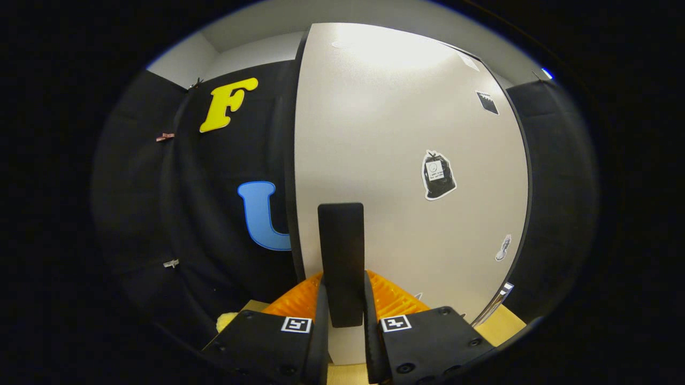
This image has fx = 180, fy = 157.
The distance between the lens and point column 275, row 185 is 56.7 centimeters.
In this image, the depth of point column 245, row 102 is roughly 53.5 centimeters.
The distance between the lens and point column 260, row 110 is 54.7 centimeters.
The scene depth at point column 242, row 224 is 54.8 centimeters.
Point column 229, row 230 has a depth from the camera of 53.9 centimeters.
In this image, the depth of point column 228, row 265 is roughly 53.9 centimeters.
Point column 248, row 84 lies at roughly 52.6 centimeters from the camera.
